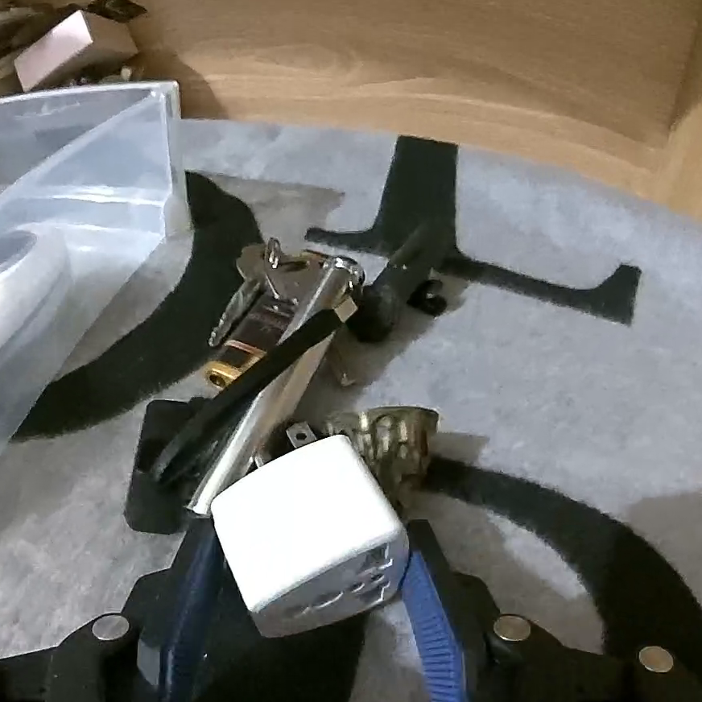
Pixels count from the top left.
the white cube charger located at (312, 532), width
(in millimetres) Digits only.
35

From the camera, how far is the white cube charger located at (312, 532) in millimetres? Digits only.
99

